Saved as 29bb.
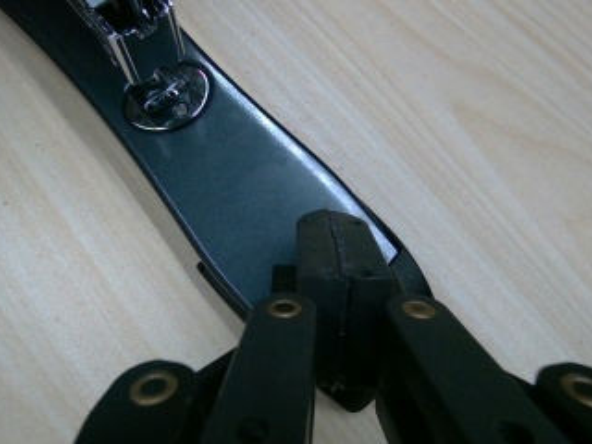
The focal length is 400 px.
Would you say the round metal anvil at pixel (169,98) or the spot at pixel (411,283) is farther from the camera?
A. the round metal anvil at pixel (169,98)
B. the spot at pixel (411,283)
A. the round metal anvil at pixel (169,98)
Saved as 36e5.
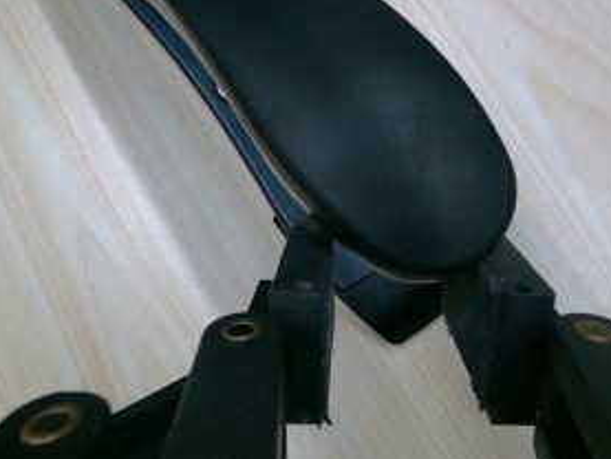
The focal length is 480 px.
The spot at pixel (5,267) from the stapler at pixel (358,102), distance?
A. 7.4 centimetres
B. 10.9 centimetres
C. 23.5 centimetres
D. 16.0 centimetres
D. 16.0 centimetres
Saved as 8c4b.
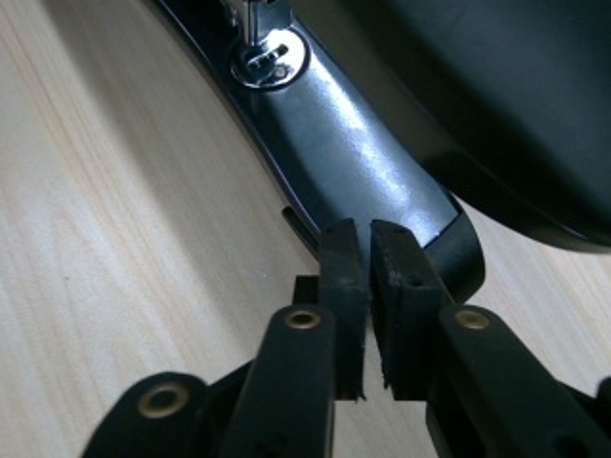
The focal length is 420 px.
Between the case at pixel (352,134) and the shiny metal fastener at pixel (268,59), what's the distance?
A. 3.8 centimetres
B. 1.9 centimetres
A. 3.8 centimetres
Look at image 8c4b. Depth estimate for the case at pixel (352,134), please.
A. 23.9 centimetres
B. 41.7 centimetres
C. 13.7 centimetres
C. 13.7 centimetres
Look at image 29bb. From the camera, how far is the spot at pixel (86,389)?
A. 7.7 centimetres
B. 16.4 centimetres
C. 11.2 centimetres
C. 11.2 centimetres
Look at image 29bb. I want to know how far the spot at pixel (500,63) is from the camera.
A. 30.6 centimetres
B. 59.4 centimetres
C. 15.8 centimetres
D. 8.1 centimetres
C. 15.8 centimetres
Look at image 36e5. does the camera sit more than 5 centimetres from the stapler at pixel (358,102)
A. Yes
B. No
A. Yes
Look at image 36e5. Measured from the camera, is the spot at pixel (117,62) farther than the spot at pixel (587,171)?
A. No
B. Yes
B. Yes
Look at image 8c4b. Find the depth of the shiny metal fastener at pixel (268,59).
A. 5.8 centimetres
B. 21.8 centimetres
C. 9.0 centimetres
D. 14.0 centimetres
D. 14.0 centimetres
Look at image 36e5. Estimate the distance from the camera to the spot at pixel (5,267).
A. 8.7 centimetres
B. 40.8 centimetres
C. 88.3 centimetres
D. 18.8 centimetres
D. 18.8 centimetres
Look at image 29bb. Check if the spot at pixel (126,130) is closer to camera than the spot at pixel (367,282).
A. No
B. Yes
A. No
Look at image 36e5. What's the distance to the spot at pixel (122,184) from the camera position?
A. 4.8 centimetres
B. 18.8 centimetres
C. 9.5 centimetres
B. 18.8 centimetres
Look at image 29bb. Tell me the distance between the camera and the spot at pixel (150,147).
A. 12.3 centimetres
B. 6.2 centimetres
A. 12.3 centimetres
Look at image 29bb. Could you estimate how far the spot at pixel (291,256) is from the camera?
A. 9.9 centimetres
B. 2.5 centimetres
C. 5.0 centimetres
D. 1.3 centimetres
A. 9.9 centimetres
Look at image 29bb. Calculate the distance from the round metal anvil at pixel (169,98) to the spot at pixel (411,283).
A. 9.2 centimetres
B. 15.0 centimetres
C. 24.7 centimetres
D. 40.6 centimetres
A. 9.2 centimetres
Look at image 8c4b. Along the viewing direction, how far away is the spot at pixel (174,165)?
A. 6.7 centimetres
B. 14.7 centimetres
B. 14.7 centimetres
